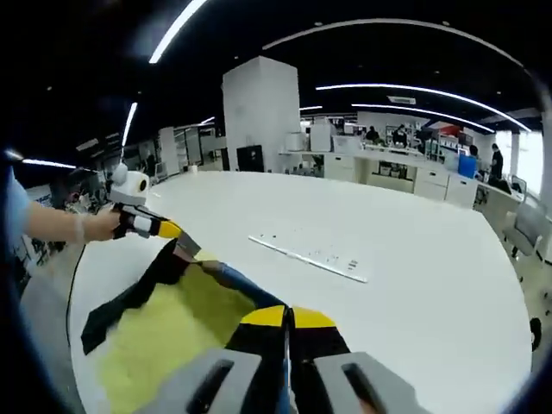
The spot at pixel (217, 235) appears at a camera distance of 46 centimeters.
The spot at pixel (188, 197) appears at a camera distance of 81 centimeters.
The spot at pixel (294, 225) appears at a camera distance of 48 centimeters.
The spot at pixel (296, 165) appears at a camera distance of 293 centimeters.
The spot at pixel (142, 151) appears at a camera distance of 403 centimeters.
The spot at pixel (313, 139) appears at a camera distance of 215 centimeters.
